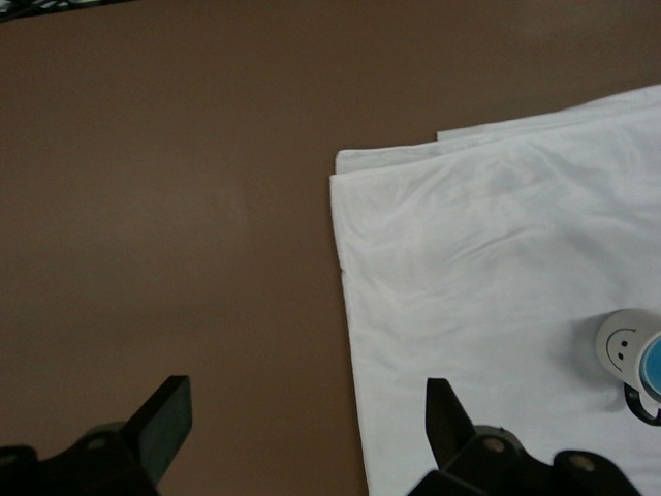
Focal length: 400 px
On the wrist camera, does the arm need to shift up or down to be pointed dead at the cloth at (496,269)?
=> up
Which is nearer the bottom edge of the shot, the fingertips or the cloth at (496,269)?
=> the fingertips
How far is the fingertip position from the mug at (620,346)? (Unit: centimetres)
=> 44
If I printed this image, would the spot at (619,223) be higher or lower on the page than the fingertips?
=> higher
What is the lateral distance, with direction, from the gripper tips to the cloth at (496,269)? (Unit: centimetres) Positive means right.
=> 21
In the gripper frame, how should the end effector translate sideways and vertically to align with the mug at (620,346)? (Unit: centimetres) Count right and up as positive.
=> 33, -7
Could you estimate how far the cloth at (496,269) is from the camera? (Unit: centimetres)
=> 49
